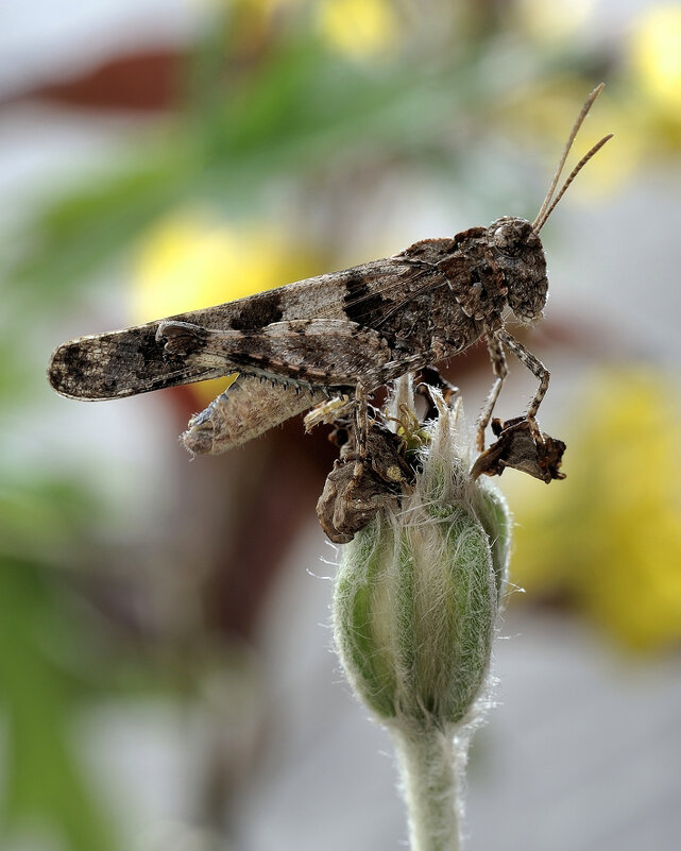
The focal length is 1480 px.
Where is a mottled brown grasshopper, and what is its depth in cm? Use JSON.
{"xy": [334, 330], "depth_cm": 8.1}
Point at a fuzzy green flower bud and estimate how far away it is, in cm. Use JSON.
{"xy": [426, 622], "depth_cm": 6.3}
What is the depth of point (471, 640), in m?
0.063
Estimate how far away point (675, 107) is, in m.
0.112
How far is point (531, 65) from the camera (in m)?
0.108
